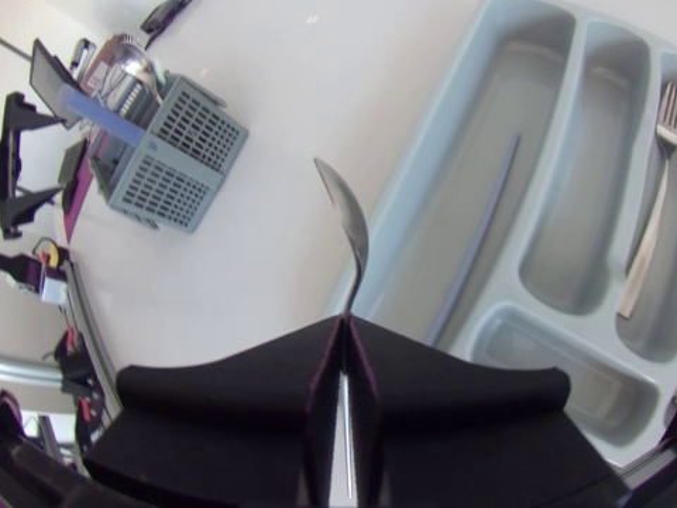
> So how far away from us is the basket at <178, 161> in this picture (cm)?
The depth is 28.6 centimeters.
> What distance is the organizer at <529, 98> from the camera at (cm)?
Close to 20.5 centimeters.
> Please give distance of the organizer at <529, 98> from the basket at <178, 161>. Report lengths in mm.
About 330 millimeters.
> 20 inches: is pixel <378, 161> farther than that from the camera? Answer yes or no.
no
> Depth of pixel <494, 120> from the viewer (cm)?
Around 21.8 centimeters.
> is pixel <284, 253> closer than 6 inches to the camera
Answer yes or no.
no
